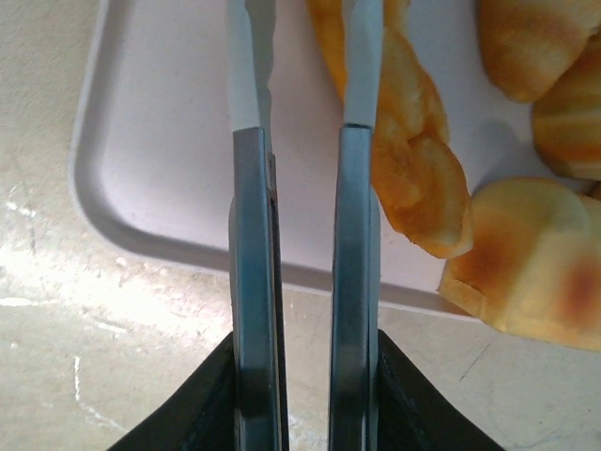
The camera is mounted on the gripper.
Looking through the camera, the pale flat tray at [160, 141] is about 6.1 inches away.
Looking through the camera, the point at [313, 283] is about 7.4 inches away.
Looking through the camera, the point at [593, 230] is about 6.8 inches away.
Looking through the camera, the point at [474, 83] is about 7.6 inches away.
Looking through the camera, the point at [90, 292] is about 6.4 inches away.
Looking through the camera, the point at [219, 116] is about 6.2 inches away.
